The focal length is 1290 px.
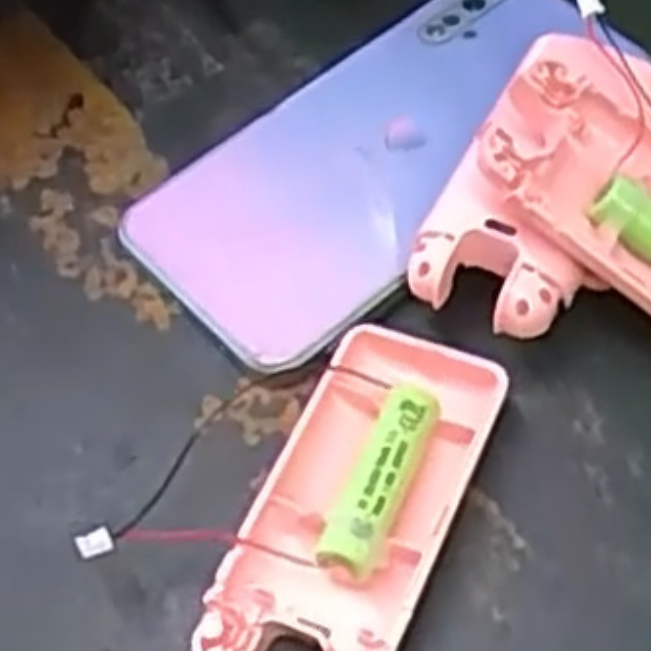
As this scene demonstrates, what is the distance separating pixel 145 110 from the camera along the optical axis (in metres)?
0.42

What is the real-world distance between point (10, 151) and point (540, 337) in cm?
18.5

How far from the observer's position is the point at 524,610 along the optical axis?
0.31 metres

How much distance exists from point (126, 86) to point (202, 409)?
129 millimetres

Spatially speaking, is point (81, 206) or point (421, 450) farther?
point (81, 206)

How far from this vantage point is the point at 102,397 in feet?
1.18

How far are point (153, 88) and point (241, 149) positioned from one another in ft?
0.19

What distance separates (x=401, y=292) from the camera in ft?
1.16

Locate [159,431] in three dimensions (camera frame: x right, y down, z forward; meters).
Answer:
(-0.043, 0.027, 0.348)

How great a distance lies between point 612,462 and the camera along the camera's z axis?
0.33 meters

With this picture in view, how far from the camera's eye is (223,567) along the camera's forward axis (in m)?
0.31

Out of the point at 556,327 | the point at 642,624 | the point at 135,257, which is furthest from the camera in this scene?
the point at 135,257

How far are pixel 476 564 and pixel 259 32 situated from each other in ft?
0.64

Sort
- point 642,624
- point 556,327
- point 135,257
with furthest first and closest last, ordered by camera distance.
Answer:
point 135,257 > point 556,327 > point 642,624

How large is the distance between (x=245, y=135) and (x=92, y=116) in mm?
60

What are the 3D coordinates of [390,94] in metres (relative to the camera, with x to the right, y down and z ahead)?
(0.020, -0.071, 0.393)

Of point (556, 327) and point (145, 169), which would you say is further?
point (145, 169)

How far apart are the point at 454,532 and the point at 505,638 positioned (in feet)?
0.09

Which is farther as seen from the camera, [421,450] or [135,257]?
[135,257]

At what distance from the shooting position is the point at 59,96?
421mm

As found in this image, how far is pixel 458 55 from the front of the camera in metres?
0.40

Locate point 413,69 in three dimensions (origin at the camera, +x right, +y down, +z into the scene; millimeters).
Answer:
(27, -80, 398)

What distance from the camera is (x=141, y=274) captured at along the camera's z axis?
0.38m
